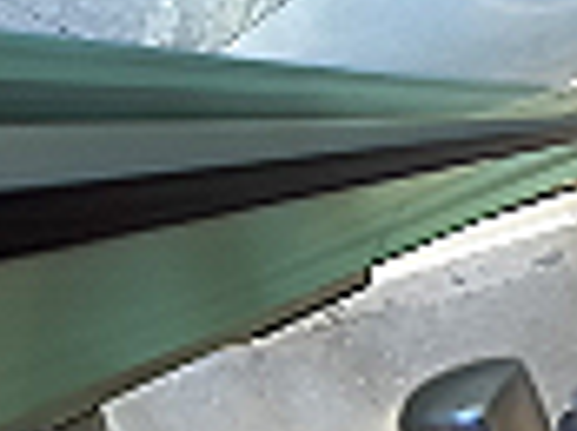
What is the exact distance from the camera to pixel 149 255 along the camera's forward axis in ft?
0.52

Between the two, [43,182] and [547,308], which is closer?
[43,182]

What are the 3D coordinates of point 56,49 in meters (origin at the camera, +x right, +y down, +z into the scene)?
(-0.062, -0.045, 0.170)

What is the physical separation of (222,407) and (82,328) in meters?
1.66

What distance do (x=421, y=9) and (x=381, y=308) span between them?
2.226 ft

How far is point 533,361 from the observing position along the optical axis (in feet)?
3.78

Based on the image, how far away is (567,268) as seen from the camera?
109.5 centimetres

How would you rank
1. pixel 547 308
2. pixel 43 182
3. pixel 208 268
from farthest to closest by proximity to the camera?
pixel 547 308, pixel 208 268, pixel 43 182

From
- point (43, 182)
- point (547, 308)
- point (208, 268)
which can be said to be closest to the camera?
point (43, 182)

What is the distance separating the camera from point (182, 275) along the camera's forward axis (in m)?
0.17

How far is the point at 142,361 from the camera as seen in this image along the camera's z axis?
16.1cm

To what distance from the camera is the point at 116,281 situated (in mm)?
154

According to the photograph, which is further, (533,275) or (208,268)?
(533,275)

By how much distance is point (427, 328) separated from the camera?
1.30m

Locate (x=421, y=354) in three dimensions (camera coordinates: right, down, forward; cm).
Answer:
(29.6, 31.1, 131.6)

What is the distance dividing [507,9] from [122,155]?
944mm

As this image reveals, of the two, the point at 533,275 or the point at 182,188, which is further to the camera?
the point at 533,275

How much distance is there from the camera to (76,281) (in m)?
0.15

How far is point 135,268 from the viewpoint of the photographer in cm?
15.7

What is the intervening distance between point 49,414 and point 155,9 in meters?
1.19

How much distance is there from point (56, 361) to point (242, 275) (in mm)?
57

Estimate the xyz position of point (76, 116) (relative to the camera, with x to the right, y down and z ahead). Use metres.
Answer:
(-0.052, -0.025, 0.157)

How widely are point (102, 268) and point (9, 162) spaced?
0.108 feet
